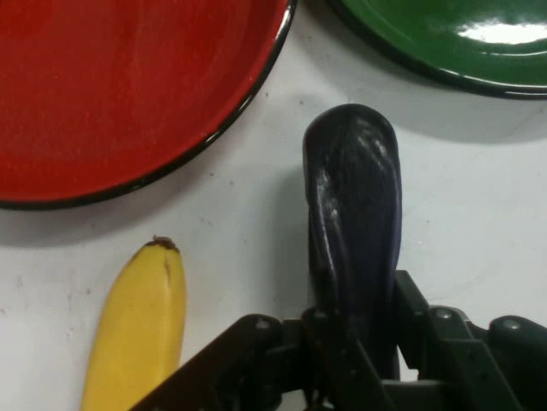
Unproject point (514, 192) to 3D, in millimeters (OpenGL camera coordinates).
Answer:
(107, 6, -233)

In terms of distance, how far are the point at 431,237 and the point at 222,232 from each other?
0.307 feet

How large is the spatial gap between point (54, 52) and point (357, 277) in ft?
0.606

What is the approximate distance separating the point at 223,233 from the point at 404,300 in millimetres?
103

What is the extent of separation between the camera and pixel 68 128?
24.5 cm

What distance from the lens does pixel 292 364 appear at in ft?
0.447

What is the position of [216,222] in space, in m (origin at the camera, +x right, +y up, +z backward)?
(-0.026, -0.008, -0.238)

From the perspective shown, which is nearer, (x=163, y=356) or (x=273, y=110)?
(x=163, y=356)

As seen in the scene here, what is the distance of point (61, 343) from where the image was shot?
0.234 m

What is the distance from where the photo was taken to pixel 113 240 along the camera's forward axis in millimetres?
240

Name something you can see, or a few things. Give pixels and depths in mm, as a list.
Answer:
- green plate [446,41]: 241 mm
- eggplant [356,206]: 171 mm
- banana [141,318]: 188 mm
- red plate [109,92]: 248 mm

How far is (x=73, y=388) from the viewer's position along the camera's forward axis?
231 mm

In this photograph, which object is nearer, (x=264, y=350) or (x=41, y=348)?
(x=264, y=350)

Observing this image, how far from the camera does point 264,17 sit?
239mm

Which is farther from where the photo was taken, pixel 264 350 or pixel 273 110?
pixel 273 110

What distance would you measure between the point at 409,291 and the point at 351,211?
31 mm

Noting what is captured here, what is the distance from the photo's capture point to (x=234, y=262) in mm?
235

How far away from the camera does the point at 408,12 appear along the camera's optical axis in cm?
24.4
